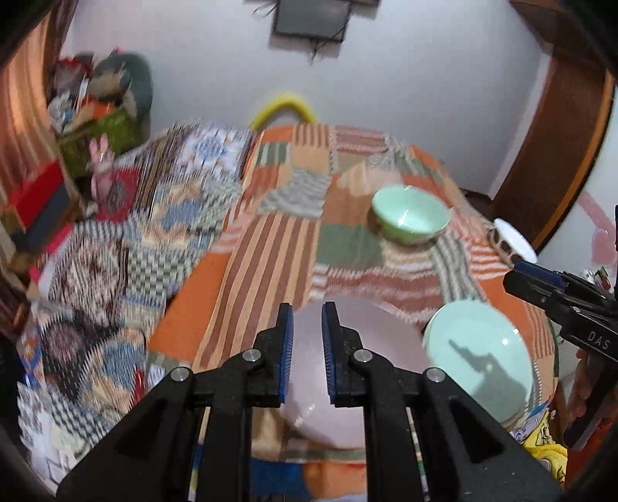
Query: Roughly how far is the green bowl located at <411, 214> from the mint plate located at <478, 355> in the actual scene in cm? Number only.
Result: 29.8
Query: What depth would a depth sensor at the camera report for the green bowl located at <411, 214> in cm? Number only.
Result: 44.4
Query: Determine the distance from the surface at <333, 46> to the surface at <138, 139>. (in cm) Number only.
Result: 129.9
